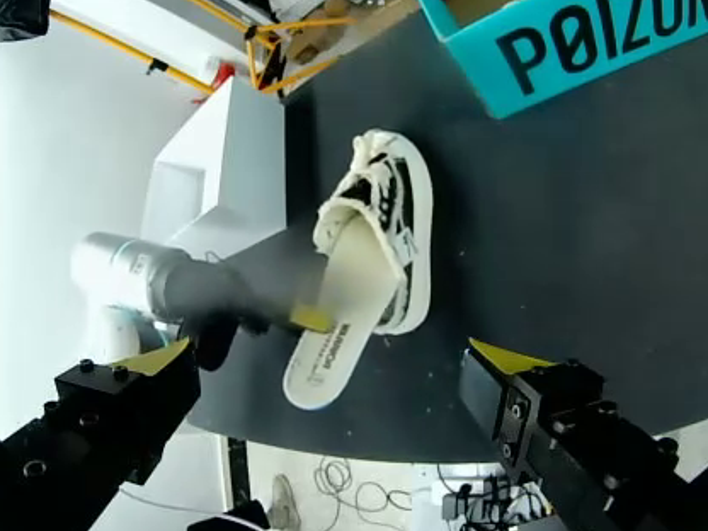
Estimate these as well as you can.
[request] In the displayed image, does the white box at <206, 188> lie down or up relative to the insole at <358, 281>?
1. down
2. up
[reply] 2. up
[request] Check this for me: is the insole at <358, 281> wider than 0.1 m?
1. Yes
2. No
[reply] 2. No
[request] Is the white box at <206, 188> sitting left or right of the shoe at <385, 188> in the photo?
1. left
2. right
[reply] 1. left
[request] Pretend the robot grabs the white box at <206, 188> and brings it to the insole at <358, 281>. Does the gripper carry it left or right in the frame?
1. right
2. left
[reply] 1. right
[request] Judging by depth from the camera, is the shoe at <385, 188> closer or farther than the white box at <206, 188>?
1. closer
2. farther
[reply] 1. closer
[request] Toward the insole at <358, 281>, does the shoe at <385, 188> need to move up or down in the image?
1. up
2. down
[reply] 2. down
